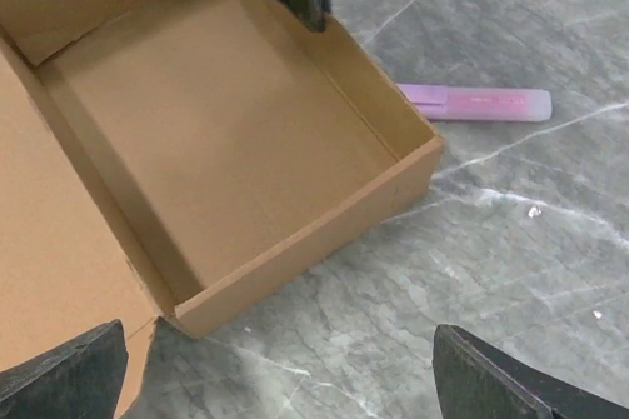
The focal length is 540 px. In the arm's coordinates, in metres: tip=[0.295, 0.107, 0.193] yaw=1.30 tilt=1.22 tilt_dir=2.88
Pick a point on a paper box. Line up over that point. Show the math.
Paper box: pixel (96, 124)
Going straight down, the gripper lands at: (298, 409)
Gap right in the image ≈ -0.146 m
Gap up in the image ≈ 0.200 m
Image right, in the arm's axes = (cos(yaw), sin(yaw)) = (cos(1.30), sin(1.30)) = (0.267, 0.964)
Image up, in the arm's axes = (-sin(yaw), cos(yaw)) = (-0.964, 0.267)
Move = gap right × image right + gap up × image up = -0.146 × (0.267, 0.964) + 0.200 × (-0.964, 0.267) = (-0.232, -0.087) m
New position = tip + move = (0.295, 0.107) + (-0.232, -0.087) = (0.063, 0.020) m
Length of the move = √((-0.232)² + (-0.087)²) = 0.248 m
Lined up to begin with (within 0.02 m)? 0.248 ≥ 0.02, so no
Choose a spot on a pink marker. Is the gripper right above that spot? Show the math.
Pink marker: pixel (443, 101)
Going straight down, the gripper lands at: (298, 409)
Gap right in the image ≈ 0.100 m
Gap up in the image ≈ 0.203 m
Image right, in the arm's axes = (cos(yaw), sin(yaw)) = (cos(1.30), sin(1.30)) = (0.267, 0.964)
Image up, in the arm's axes = (-sin(yaw), cos(yaw)) = (-0.964, 0.267)
Move = gap right × image right + gap up × image up = 0.100 × (0.267, 0.964) + 0.203 × (-0.964, 0.267) = (-0.169, 0.151) m
New position = tip + move = (0.295, 0.107) + (-0.169, 0.151) = (0.126, 0.258) m
Length of the move = √((-0.169)² + 0.151²) = 0.227 m
Lined up (within 0.02 m)? 0.227 ≥ 0.02, so no
